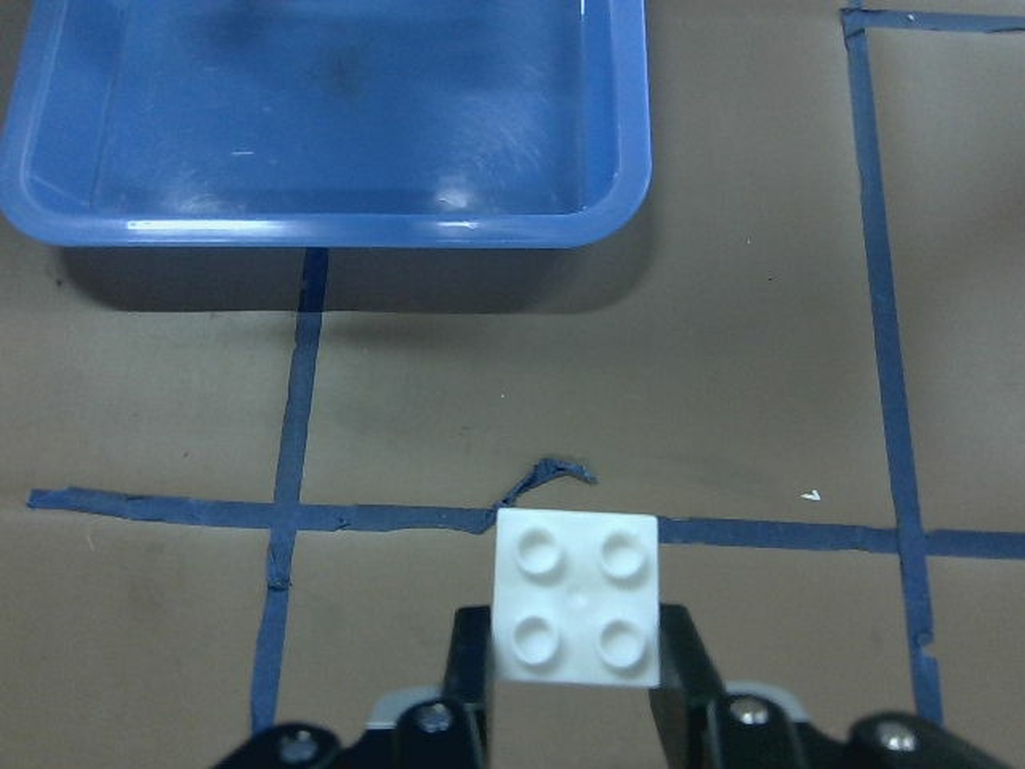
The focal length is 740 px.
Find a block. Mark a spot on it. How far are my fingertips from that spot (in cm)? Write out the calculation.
Where the fingertips would meet: pixel (572, 658), depth: about 16.0 cm
Block: pixel (574, 607), depth: about 13.9 cm
Ahead = object depth - fingertip depth = 13.9 - 16.0 = -2.1 cm
Right of the fingertips: about -0.1 cm
Down from the fingertips: about -1.7 cm
Total distance = sqrt(ahead^2 + right^2 + down^2) = sqrt((-2.1)^2 + (-0.1)^2 + (-1.7)^2) = 2.7 cm
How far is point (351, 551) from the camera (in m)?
0.282
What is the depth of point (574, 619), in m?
0.139
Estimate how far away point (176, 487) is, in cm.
29.0
